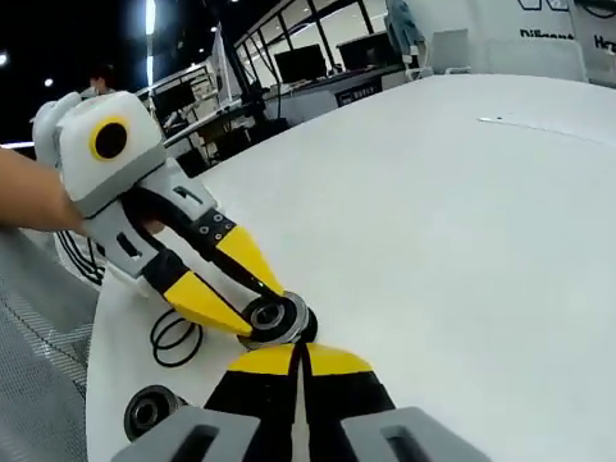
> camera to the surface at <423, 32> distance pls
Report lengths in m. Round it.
1.67
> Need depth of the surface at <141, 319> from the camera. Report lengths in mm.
199
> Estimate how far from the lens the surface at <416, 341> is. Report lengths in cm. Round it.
12
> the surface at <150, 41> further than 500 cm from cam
no
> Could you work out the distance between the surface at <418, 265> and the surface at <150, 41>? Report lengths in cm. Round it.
442
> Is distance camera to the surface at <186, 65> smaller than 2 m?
no
